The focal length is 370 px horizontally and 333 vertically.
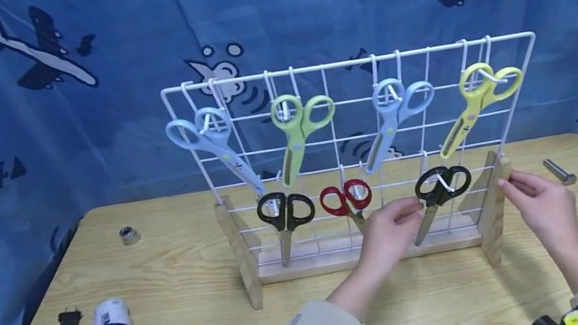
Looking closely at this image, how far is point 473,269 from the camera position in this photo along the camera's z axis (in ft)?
1.720

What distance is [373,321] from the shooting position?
1.684 feet

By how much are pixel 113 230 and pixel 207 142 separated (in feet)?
1.478

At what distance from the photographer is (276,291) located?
57.5 cm

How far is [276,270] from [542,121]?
57.1cm

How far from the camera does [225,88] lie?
58.5 cm

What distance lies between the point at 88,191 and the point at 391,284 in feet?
1.857

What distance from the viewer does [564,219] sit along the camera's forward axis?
0.375 m

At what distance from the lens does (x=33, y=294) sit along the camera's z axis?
0.634m

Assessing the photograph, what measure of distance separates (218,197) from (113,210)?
398 mm

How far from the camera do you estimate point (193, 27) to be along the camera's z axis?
0.511 m

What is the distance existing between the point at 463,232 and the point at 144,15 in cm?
55.5

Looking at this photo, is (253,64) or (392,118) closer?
(392,118)

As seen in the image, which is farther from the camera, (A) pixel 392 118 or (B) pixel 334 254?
(B) pixel 334 254

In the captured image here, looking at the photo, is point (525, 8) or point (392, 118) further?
point (525, 8)

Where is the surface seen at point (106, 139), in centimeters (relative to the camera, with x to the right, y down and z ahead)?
(-29.6, -4.3, 65.1)

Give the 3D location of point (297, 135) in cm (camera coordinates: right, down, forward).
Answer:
(0.9, -3.0, 37.3)

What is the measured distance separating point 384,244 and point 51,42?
0.523 metres

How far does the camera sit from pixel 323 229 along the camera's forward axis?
655mm

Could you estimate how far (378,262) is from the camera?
1.349ft

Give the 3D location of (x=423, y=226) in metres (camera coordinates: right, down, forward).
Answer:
(0.189, 0.100, 0.513)
